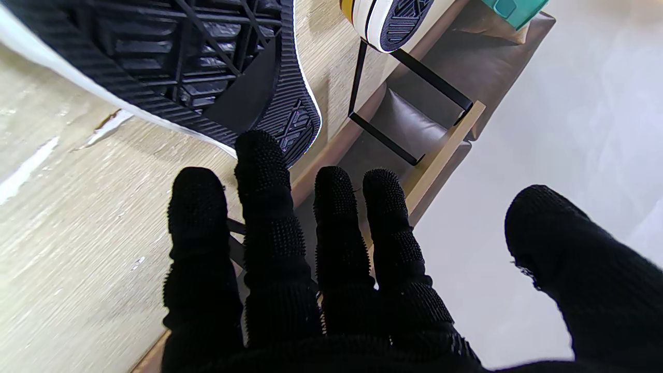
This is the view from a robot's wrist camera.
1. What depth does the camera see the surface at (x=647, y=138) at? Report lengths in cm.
55.5
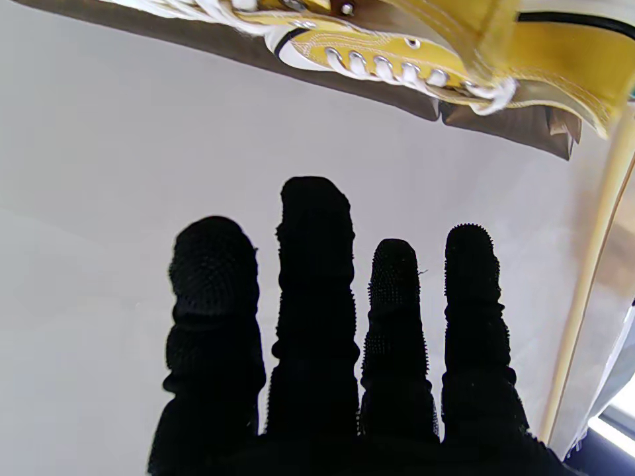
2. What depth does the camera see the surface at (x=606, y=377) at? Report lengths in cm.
98.6
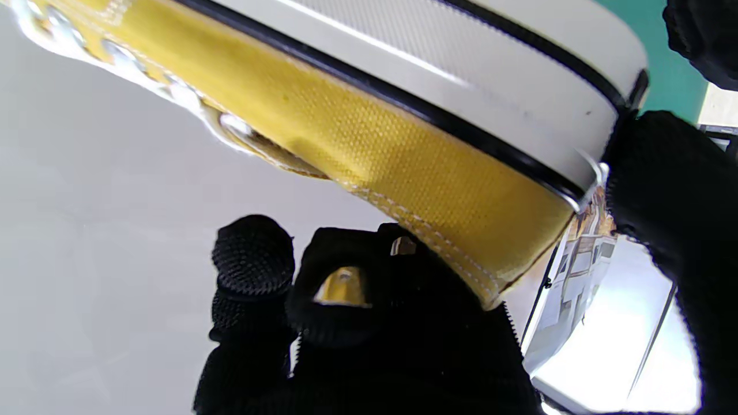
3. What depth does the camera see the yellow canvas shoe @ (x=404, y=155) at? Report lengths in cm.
6.3
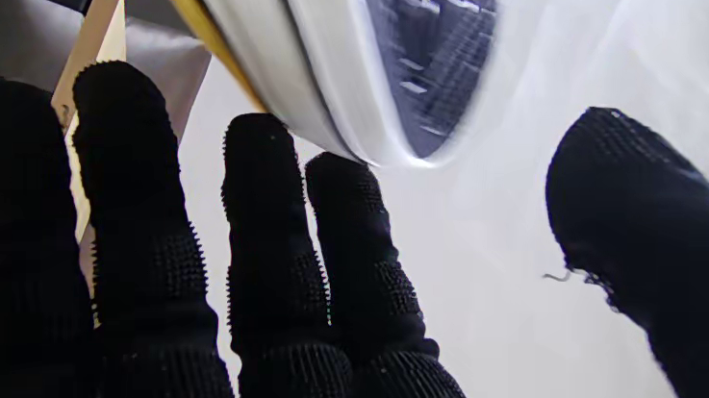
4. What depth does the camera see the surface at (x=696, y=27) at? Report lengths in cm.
74.3
